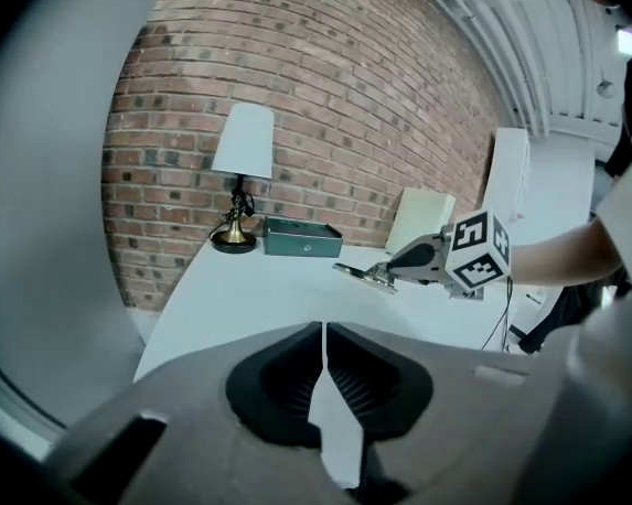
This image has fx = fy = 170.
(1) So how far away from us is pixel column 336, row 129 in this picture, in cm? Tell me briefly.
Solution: The distance from the camera to pixel column 336, row 129 is 50.5 centimeters.
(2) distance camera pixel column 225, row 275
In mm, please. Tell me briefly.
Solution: From where the picture was taken, pixel column 225, row 275 is about 342 millimeters away.
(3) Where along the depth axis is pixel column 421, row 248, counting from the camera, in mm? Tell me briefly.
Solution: Pixel column 421, row 248 has a depth from the camera of 266 millimeters.
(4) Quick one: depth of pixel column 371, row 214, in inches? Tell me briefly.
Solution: From where the picture was taken, pixel column 371, row 214 is about 27.9 inches away.
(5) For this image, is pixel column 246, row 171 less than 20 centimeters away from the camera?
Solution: No.
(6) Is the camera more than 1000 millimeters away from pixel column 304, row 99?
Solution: No.
